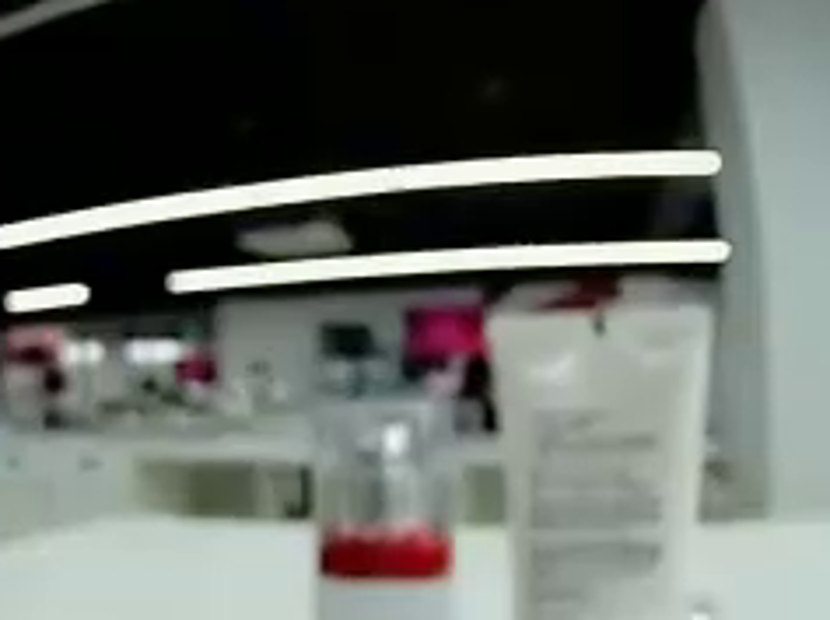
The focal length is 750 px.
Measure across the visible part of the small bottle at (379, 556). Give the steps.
True size: about 3.6 cm
Edges: (320, 556), (453, 556)
Apparent size = 453 - 320 = 133 px
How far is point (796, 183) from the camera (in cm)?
219.0
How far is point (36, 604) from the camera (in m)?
0.59
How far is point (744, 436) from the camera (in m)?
2.53
